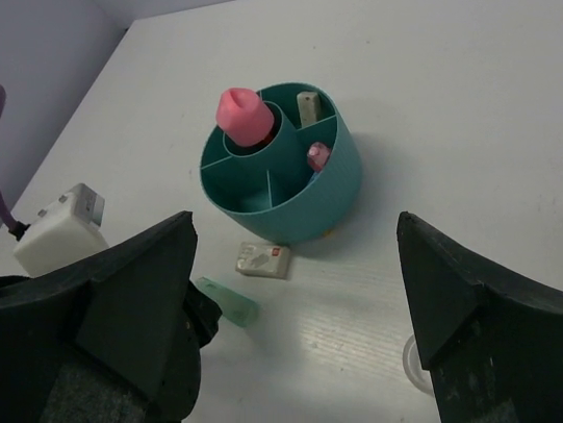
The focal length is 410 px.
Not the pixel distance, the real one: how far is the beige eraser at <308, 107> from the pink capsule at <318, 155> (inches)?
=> Straight-line distance, the beige eraser at <308, 107> to the pink capsule at <318, 155>: 3.3 inches.
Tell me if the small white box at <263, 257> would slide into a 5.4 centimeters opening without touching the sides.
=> yes
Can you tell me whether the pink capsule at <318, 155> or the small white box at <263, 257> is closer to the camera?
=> Out of the pink capsule at <318, 155> and the small white box at <263, 257>, closest to the camera is the pink capsule.
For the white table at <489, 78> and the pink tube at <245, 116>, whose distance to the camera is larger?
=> Between the white table at <489, 78> and the pink tube at <245, 116>, the more distant from the lens is the white table.
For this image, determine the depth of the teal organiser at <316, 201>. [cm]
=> Along the camera's viewing axis, the teal organiser at <316, 201> is 35.4 centimeters out.
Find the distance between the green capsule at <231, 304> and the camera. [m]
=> In camera coordinates, the green capsule at <231, 304> has a depth of 0.407 meters.
